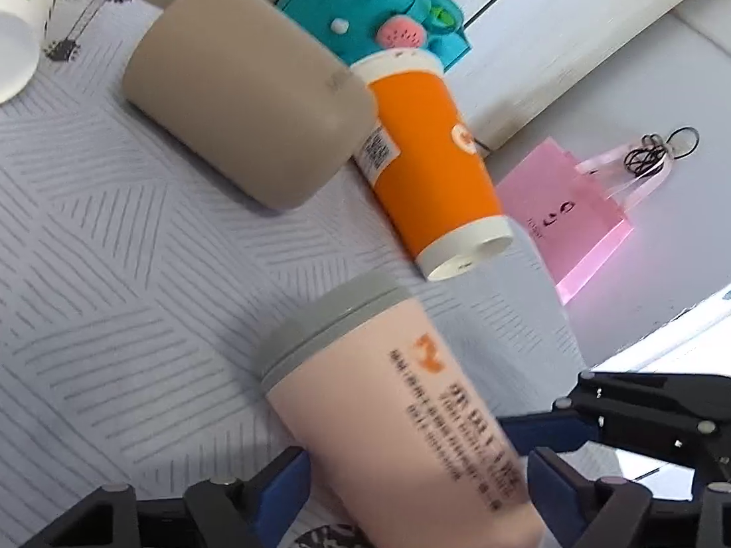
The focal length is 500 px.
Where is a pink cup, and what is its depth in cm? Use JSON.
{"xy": [402, 442], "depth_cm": 14.5}
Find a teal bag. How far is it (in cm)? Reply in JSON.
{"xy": [382, 17], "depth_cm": 65.0}
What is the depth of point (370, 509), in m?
0.152
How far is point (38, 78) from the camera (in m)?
0.157
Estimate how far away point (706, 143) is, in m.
0.838
